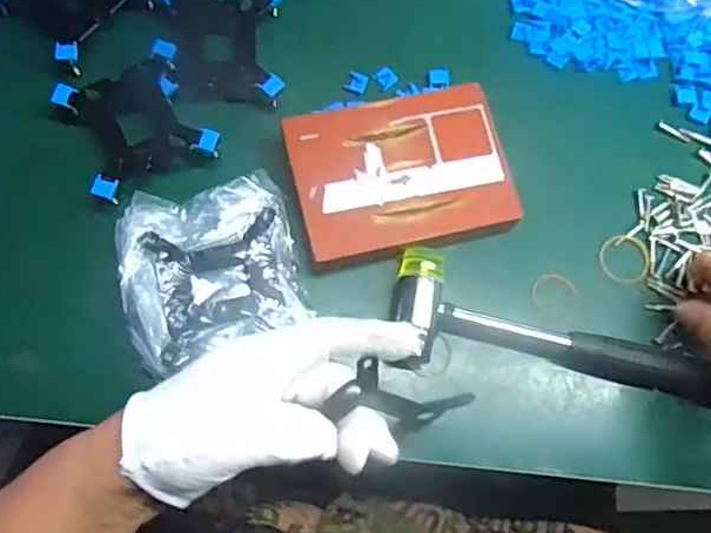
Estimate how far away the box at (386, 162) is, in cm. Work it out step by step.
Opposite edges: (296, 197), (503, 151)
Physical size ≈ 14.2 cm
Apparent size = √((503 − 296)² + (197 − 151)²) = 212 px
Focal length ≈ 660 px
Depth = focal length × physical size / apparent size = 660 × 14.2 / 212 = 44.2 cm
